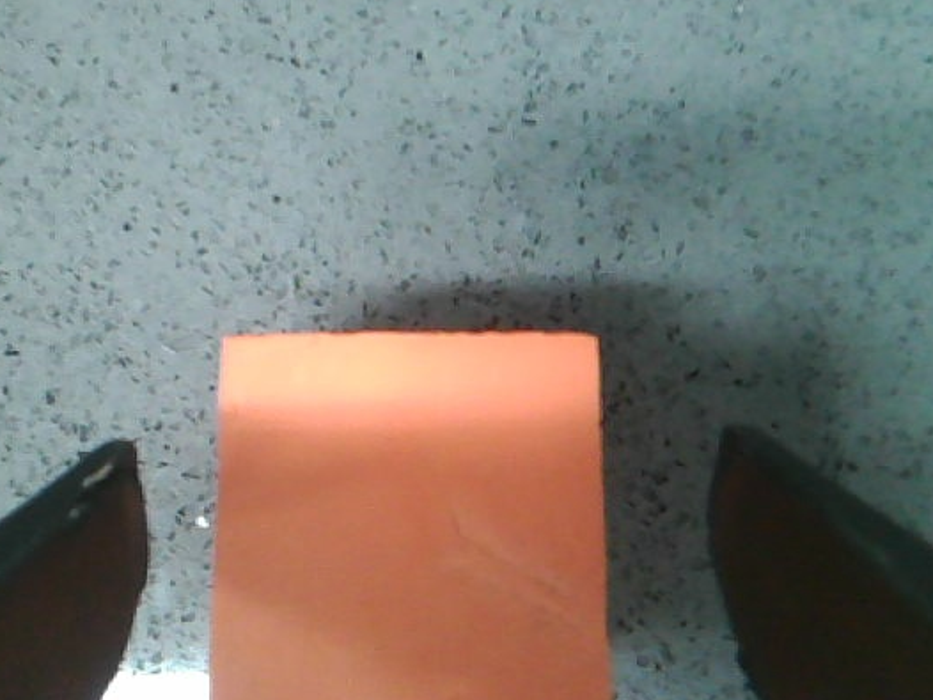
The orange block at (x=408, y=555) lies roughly 19 mm from the fingertips.
